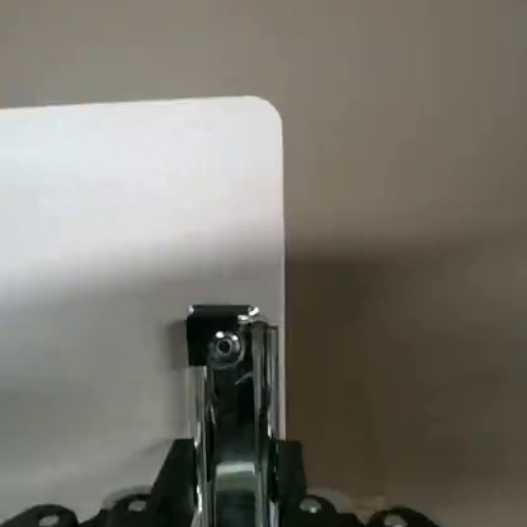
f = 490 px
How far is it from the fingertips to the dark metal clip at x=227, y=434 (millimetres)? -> 14 millimetres
